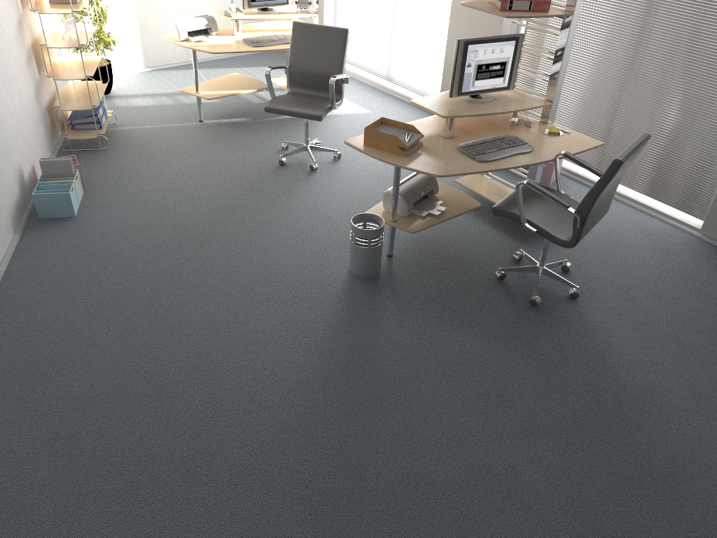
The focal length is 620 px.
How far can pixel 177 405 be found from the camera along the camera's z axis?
3.04 metres

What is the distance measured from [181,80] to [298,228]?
11.2ft

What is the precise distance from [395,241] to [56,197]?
2.39m

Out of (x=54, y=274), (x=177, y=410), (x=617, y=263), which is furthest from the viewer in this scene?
(x=617, y=263)

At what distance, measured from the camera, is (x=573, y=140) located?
13.6ft

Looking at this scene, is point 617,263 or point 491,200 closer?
point 617,263

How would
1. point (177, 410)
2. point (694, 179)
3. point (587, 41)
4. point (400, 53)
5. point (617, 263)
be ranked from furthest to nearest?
point (400, 53) > point (587, 41) > point (694, 179) > point (617, 263) > point (177, 410)

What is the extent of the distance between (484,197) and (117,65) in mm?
4594

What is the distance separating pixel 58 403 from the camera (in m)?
3.02

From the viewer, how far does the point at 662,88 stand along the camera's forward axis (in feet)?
15.0

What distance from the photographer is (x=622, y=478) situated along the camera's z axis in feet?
9.24

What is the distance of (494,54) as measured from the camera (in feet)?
13.3

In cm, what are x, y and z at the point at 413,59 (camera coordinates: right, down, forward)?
(58, -219, 651)

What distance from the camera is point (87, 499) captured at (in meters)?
2.60

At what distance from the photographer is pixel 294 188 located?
494cm

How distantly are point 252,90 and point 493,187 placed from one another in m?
2.58

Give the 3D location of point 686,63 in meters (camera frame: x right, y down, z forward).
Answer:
(2.32, -1.45, 4.38)

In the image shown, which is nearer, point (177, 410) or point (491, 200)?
point (177, 410)

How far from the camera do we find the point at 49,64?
5075 millimetres

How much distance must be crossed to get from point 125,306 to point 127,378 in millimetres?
610

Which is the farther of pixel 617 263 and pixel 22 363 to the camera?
pixel 617 263

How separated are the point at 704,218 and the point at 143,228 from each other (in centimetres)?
410

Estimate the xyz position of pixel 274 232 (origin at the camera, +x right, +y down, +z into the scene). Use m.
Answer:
(-0.60, -0.26, 4.40)
